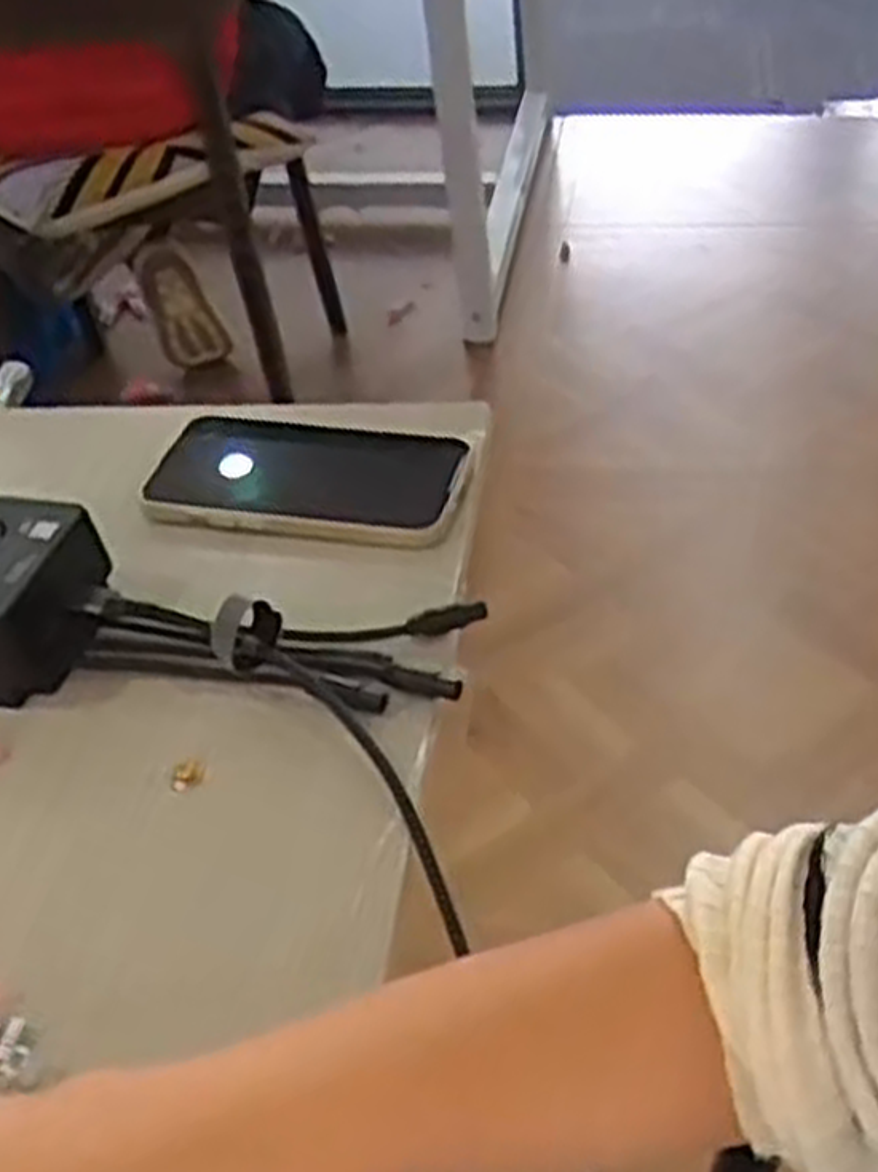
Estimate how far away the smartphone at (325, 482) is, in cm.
60.1
